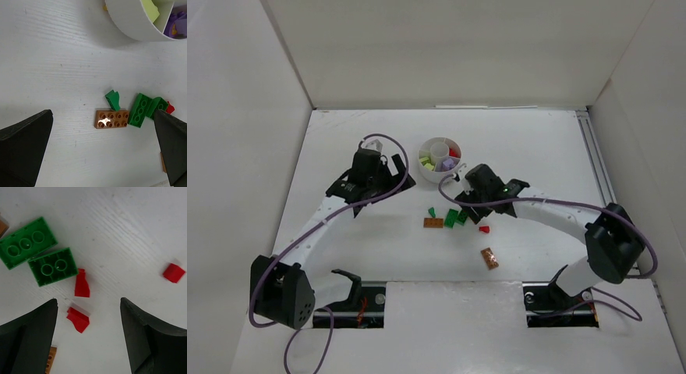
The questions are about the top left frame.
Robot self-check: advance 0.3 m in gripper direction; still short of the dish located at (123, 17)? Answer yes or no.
No
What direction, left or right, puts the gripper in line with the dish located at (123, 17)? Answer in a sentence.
The dish located at (123, 17) lies to the gripper's right.
